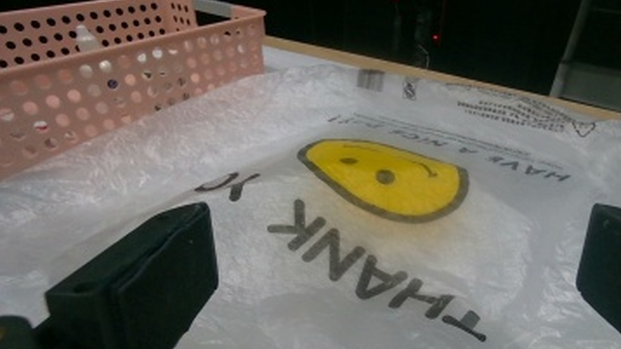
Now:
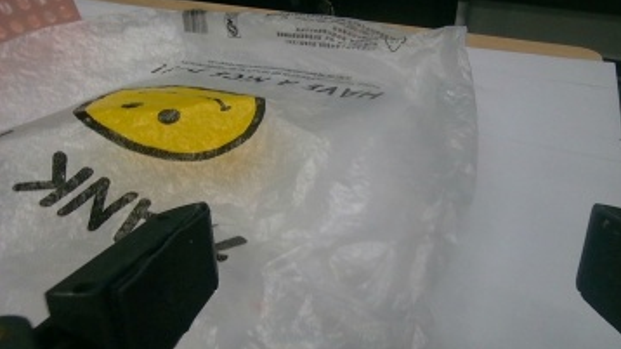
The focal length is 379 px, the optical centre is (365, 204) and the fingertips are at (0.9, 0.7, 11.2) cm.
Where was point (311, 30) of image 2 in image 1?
[495, 104]
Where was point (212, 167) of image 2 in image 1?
[428, 232]
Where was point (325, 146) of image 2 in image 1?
[535, 227]
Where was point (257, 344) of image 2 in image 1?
out of view
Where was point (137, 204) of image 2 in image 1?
[366, 260]
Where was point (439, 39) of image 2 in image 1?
out of view
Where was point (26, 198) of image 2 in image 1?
[277, 240]
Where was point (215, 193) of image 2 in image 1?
[435, 260]
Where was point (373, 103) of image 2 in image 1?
[564, 185]
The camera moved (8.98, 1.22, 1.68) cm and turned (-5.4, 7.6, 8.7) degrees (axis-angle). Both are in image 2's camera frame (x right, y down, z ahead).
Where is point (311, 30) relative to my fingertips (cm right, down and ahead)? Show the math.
Same point in image 1: (495, 104)
Lens distortion: small
Corrected for the turn = (495, 104) rotated by (5.4, -7.6, -8.7) degrees = (425, 54)
Disparity in x = 425 - 311 = 114 px
Pixels from centre = 425 - 365 = 60 px
Depth = (focal length * move right - pixels from centre * move ahead) / disparity = (379 * 8.98 - 60 * 1.68) / 114 = (3403.42 - 100.8) / 114 = 3302.62 / 114 = 29.0 cm
Right of the camera: about -4.2 cm
Down from the camera: about -13.4 cm
Offset = (right, down, depth) - fingertips = (-4.2, -13.4, 29.0) - (0.9, 0.7, 11.2) = (-5.1, -14.1, 17.8) cm
Between the fingers? no
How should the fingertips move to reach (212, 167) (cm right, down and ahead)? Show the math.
Same point in image 1: (428, 232)
Lens distortion: small
Corrected for the turn = (428, 232) rotated by (5.4, -7.6, -8.7) degrees = (378, 190)
Disparity in x = 378 - 212 = 166 px
Pixels from centre = 378 - 365 = 13 px
Depth = (focal length * move right - pixels from centre * move ahead) / disparity = (379 * 8.98 - 13 * 1.68) / 166 = (3403.42 - 21.84) / 166 = 3381.58 / 166 = 20.4 cm
Right of the camera = (x - centre x) * depth / focal length = (212 - 365) * 20.4 / 379 = -8.2 cm
Down from the camera = (y - centre y) * depth / focal length = (167 - 204) * 20.4 / 379 = -2.0 cm
Offset = (right, down, depth) - fingertips = (-8.2, -2.0, 20.4) - (0.9, 0.7, 11.2) = (-9.1, -2.7, 9.2) cm
Between the fingers? no
